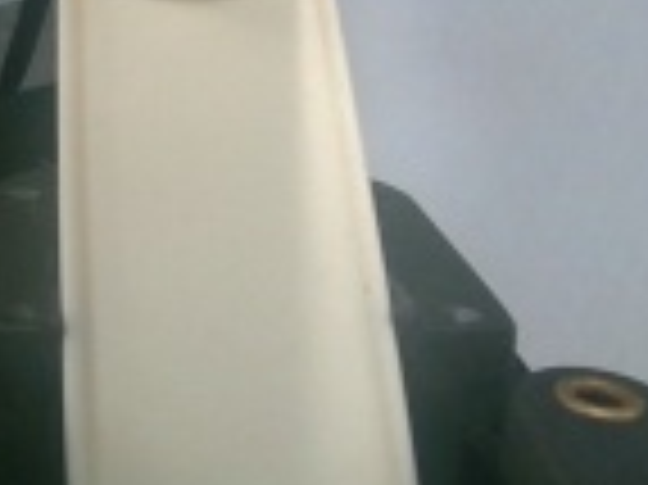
> What's the distance to pixel 233,151 from the camera position?
A. 87 mm
B. 41 mm
A. 87 mm
> What's the distance to pixel 450,6 from the camera position?
A. 400 mm
B. 266 mm
B. 266 mm
> What's the distance to pixel 79,414 from the camera position?
A. 73 mm
B. 36 mm
A. 73 mm
> What's the distance to pixel 305,142 from the camera position?
A. 165 mm
B. 88 mm
C. 309 mm
B. 88 mm
> What's the distance to pixel 441,378 from the camera position?
A. 32 mm
B. 52 mm
C. 83 mm
D. 20 mm
C. 83 mm
> What's the distance to pixel 292,88 from the camera position?
A. 91 mm
B. 51 mm
A. 91 mm
> Give the depth of pixel 378,441 relative to the camera.
A. 8 mm
B. 16 mm
C. 75 mm
D. 35 mm
C. 75 mm
